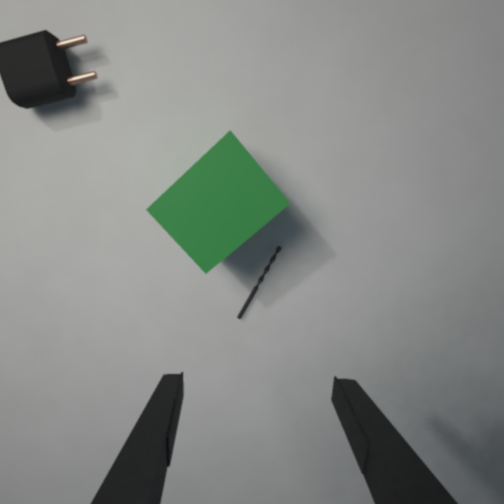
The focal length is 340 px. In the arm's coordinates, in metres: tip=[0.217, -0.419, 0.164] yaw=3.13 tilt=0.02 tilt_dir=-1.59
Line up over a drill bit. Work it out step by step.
Drill bit: pixel (257, 286)
Where the gripper would land: (243, 268)
Offset right in the image ≈ 0.010 m
Offset up in the image ≈ -0.013 m
Image right, in the arm's axes = (cos(yaw), sin(yaw)) = (cos(3.13), sin(3.13)) = (-1.000, 0.012)
Image up, in the arm's axes = (-sin(yaw), cos(yaw)) = (-0.012, -1.000)
Move = offset right · image right + offset up · image up = 0.010 · (-1.000, 0.012) + (-0.013) · (-0.012, -1.000) = (-0.010, 0.013) m
Goal = tip + move = (0.217, -0.419) + (-0.010, 0.013) = (0.207, -0.406) m
Length of the move = √((-0.010)² + 0.013²) = 0.016 m
Already lined up (within 0.02 m)? 0.016 < 0.02, so yes
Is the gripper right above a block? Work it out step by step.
Block: pixel (218, 203)
Where the gripper would land: (243, 268)
Offset right in the image ≈ -0.016 m
Offset up in the image ≈ 0.050 m
Image right, in the arm's axes = (cos(yaw), sin(yaw)) = (cos(3.13), sin(3.13)) = (-1.000, 0.012)
Image up, in the arm's axes = (-sin(yaw), cos(yaw)) = (-0.012, -1.000)
Move = offset right · image right + offset up · image up = -0.016 · (-1.000, 0.012) + 0.050 · (-0.012, -1.000) = (0.015, -0.050) m
Goal = tip + move = (0.217, -0.419) + (0.015, -0.050) = (0.232, -0.469) m
Length of the move = √(0.015² + (-0.050)²) = 0.052 m
Lined up (within 0.02 m)? 0.052 ≥ 0.02, so no
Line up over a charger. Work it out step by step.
Charger: pixel (38, 69)
Where the gripper would land: (243, 268)
Offset right in the image ≈ -0.118 m
Offset up in the image ≈ 0.121 m
Image right, in the arm's axes = (cos(yaw), sin(yaw)) = (cos(3.13), sin(3.13)) = (-1.000, 0.012)
Image up, in the arm's axes = (-sin(yaw), cos(yaw)) = (-0.012, -1.000)
Move = offset right · image right + offset up · image up = -0.118 · (-1.000, 0.012) + 0.121 · (-0.012, -1.000) = (0.117, -0.122) m
Goal = tip + move = (0.217, -0.419) + (0.117, -0.122) = (0.334, -0.541) m
Length of the move = √(0.117² + (-0.122)²) = 0.169 m
Already lined up (within 0.02 m)? 0.169 ≥ 0.02, so no
